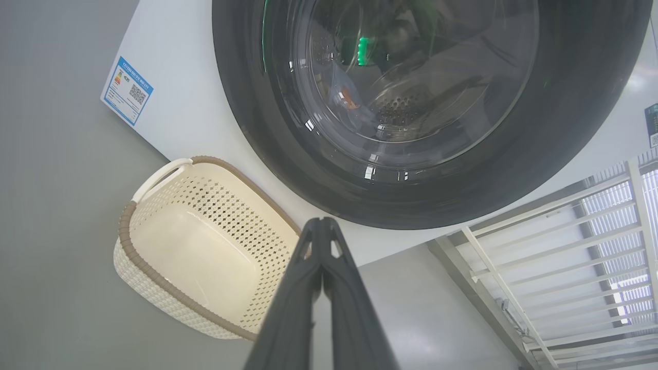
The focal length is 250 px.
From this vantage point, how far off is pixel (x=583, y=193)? Pixel (x=583, y=193) lies at roughly 109.4cm from the camera.
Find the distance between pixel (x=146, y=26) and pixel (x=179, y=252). As the crow flies, pixel (x=146, y=26) to pixel (x=179, y=252) is 36.9cm.
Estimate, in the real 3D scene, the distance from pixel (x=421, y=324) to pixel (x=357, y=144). Pixel (x=421, y=324) and pixel (x=357, y=144) are 97.9cm apart.
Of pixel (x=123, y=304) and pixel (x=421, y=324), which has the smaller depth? Comparing pixel (x=123, y=304) with pixel (x=421, y=324), the nearer to the camera is pixel (x=123, y=304).
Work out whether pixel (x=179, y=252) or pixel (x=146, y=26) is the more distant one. Between pixel (x=146, y=26) and pixel (x=179, y=252), the one that lies farther from the camera is pixel (x=179, y=252).
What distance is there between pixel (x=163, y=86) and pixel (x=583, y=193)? The vector from pixel (x=163, y=86) to pixel (x=583, y=193) has a length of 160.0cm.
